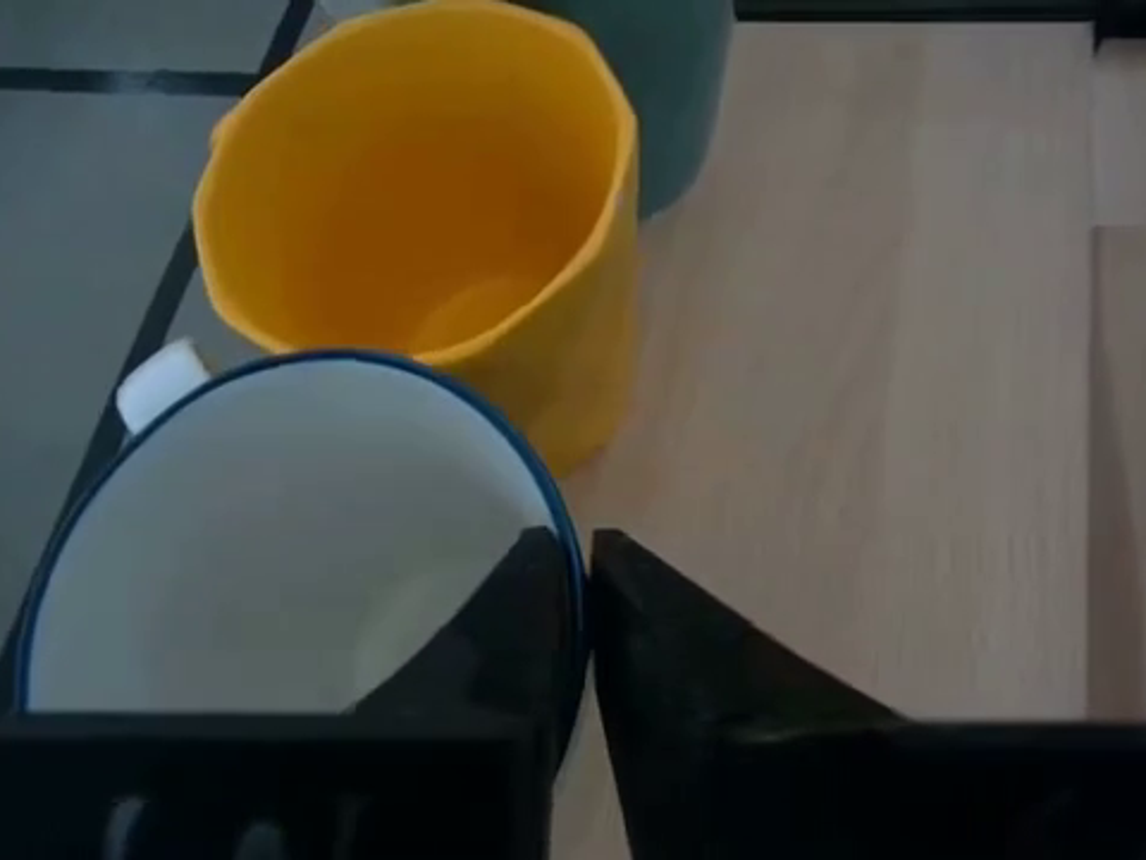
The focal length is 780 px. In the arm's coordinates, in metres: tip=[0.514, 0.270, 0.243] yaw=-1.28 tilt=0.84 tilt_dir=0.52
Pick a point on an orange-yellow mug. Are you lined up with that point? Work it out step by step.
Orange-yellow mug: at (416, 192)
Going straight down, the gripper lands at: (654, 680)
Offset right in the image ≈ -0.042 m
Offset up in the image ≈ 0.108 m
Image right, in the arm's axes = (cos(yaw), sin(yaw)) = (cos(-1.28), sin(-1.28)) = (0.287, -0.958)
Image up, in the arm's axes = (-sin(yaw), cos(yaw)) = (0.958, 0.287)
Move = offset right × image right + offset up × image up = -0.042 × (0.287, -0.958) + 0.108 × (0.958, 0.287) = (0.091, 0.071) m
New position = tip + move = (0.514, 0.270) + (0.091, 0.071) = (0.605, 0.341) m
Length of the move = √(0.091² + 0.071²) = 0.115 m
Lined up (within 0.02 m)? 0.115 ≥ 0.02, so no
